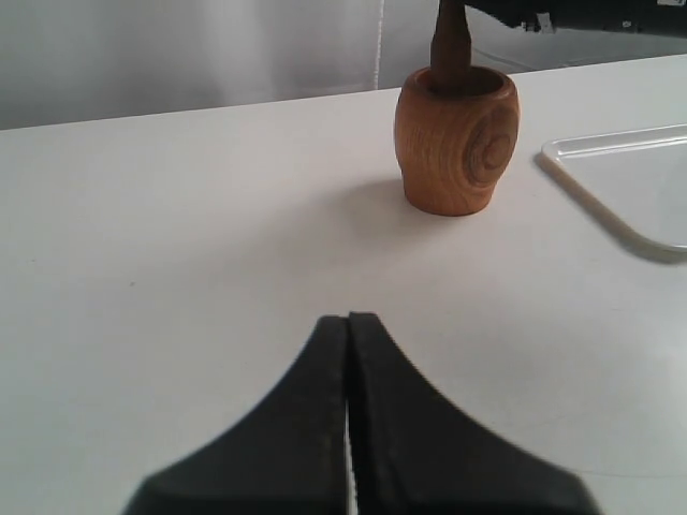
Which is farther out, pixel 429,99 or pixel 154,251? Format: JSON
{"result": "pixel 154,251"}
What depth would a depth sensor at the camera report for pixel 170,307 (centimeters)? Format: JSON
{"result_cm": 39.9}
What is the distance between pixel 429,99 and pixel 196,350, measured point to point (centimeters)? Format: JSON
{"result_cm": 23.7}
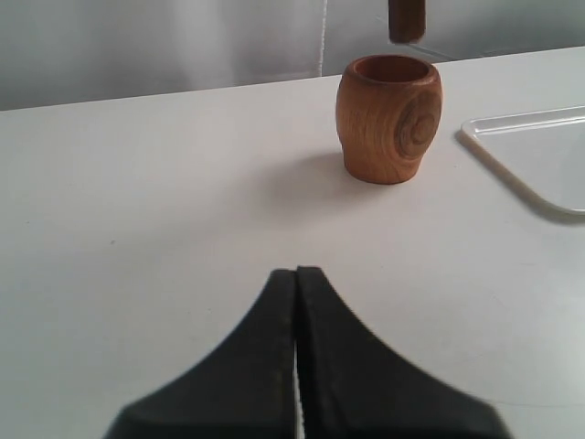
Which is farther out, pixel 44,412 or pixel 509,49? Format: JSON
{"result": "pixel 509,49"}
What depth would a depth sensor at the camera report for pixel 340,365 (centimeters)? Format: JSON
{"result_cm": 7.1}
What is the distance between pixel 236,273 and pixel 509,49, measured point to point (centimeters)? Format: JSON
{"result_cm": 62.3}
